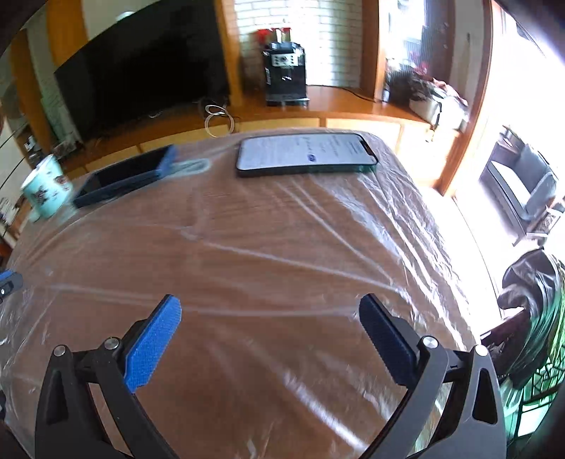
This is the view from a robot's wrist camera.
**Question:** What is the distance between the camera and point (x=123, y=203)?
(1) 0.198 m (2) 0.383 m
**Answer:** 1

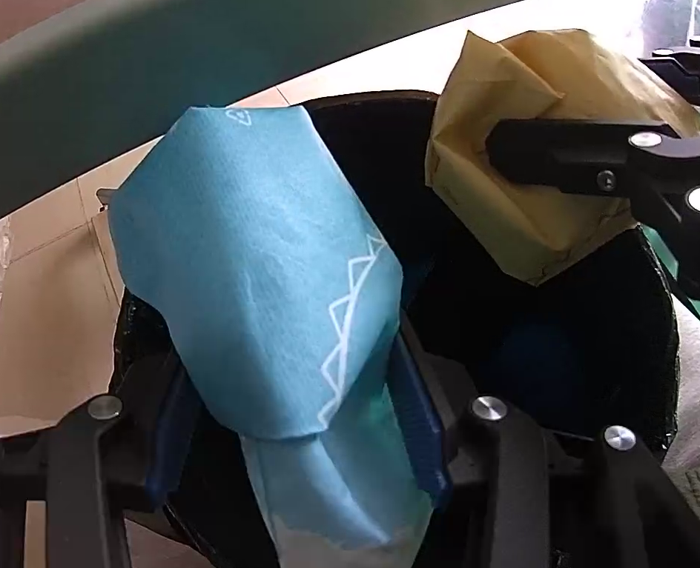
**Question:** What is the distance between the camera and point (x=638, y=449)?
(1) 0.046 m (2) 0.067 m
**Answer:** 2

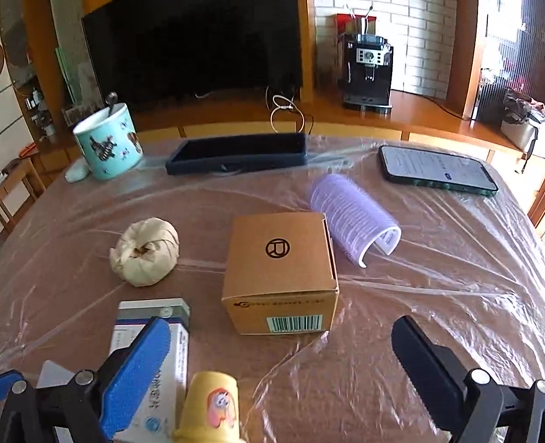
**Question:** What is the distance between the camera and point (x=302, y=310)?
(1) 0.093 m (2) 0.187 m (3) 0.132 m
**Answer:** 3

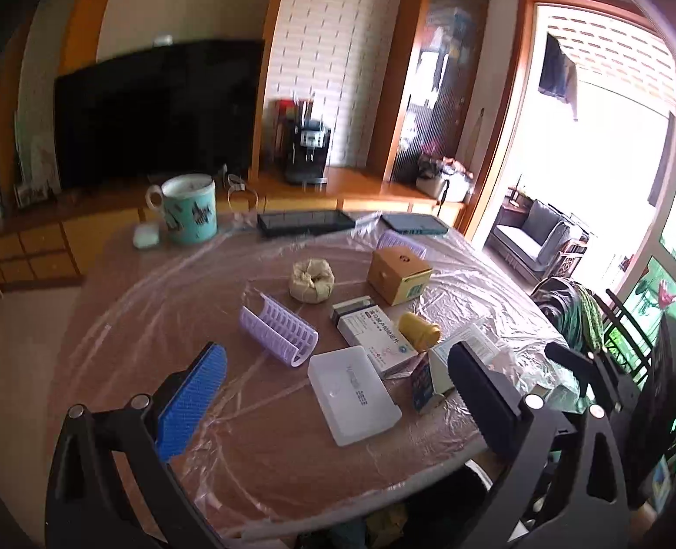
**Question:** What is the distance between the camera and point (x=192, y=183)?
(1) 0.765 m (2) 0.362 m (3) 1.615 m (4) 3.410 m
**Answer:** 2

